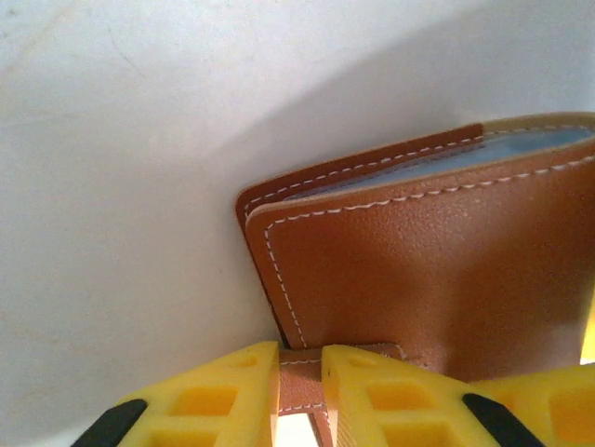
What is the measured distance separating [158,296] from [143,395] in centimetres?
2.1

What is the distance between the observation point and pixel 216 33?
6.7 cm

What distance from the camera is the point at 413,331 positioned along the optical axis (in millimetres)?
85

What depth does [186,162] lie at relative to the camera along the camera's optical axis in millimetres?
73

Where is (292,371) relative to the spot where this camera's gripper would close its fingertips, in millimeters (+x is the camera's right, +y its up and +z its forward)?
(-3, -1, -6)

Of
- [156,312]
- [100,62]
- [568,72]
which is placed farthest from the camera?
[568,72]

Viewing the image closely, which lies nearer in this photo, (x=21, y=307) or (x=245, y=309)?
(x=21, y=307)

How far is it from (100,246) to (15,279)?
0.60 inches

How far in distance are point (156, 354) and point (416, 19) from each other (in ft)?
0.322

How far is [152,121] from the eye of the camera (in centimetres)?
6.7

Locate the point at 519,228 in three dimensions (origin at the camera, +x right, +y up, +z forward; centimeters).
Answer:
(4.5, -0.1, 7.4)

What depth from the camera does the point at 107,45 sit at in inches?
2.38

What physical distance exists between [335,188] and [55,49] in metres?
0.056

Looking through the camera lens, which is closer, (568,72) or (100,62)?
(100,62)

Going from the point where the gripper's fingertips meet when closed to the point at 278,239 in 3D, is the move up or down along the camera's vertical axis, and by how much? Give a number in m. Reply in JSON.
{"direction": "up", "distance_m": 0.031}

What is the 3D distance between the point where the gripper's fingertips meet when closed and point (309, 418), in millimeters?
25

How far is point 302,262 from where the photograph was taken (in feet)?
0.251

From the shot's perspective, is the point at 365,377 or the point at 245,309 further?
the point at 245,309

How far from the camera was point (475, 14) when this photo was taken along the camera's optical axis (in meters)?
0.091

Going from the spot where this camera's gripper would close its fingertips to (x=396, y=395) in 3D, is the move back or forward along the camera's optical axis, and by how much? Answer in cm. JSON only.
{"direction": "back", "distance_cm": 2.3}

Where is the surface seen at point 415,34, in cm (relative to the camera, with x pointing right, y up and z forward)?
(2.8, 4.4, 8.5)

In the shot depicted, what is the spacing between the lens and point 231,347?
0.306 ft

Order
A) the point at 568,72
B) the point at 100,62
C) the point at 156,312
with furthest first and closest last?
1. the point at 568,72
2. the point at 156,312
3. the point at 100,62

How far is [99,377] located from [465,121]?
11.3 cm

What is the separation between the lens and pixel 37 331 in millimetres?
71

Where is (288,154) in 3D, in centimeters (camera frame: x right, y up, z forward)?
(-0.2, 1.5, 8.2)

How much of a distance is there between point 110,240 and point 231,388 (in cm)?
3.7
